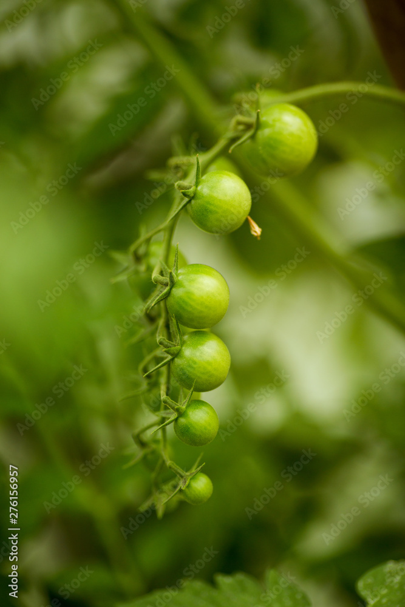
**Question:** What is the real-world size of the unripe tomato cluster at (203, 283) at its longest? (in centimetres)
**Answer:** Around 13.3 cm

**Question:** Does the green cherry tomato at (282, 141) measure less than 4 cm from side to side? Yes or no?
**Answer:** Yes

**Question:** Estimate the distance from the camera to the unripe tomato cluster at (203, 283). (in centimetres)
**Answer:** Around 22.8 cm

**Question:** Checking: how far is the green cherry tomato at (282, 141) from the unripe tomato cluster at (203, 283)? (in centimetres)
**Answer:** Around 5.9 cm

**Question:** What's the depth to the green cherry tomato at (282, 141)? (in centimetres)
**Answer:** Around 25.2 cm

